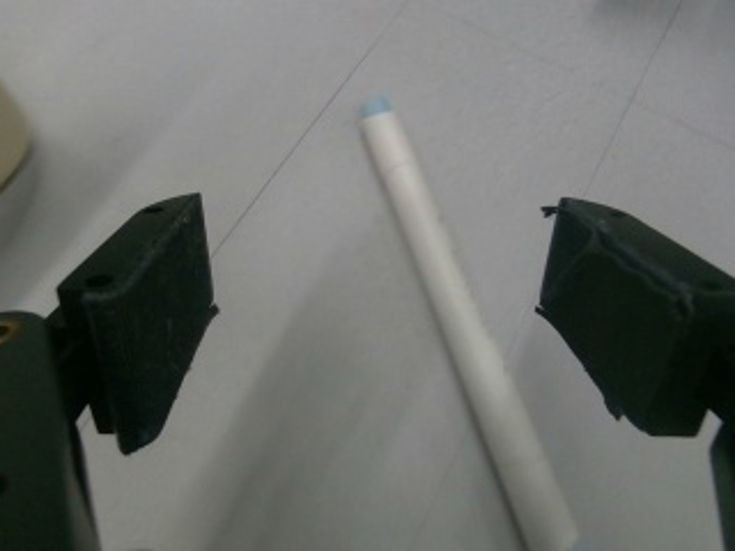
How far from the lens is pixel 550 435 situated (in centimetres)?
14.3

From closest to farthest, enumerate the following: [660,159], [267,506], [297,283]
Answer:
[267,506], [297,283], [660,159]

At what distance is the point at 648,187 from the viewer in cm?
17.4

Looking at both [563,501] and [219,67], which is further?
[219,67]

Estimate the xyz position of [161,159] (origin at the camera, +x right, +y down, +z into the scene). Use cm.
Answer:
(-7.0, -3.9, 16.5)

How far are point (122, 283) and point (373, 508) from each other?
95 millimetres

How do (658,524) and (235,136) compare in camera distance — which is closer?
(658,524)

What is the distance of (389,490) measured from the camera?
0.135 meters

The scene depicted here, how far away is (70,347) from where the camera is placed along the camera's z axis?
7.0 cm

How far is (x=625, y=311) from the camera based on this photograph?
8.3cm

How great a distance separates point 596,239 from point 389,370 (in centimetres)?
7.5

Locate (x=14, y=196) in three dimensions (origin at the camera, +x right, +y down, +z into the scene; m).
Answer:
(-0.115, -0.026, 0.157)

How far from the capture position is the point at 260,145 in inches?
6.67

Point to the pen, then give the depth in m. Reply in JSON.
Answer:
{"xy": [460, 331], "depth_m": 0.151}

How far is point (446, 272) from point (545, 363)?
0.130 feet

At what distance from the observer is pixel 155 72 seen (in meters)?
0.177

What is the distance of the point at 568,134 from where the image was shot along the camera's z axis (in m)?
0.180
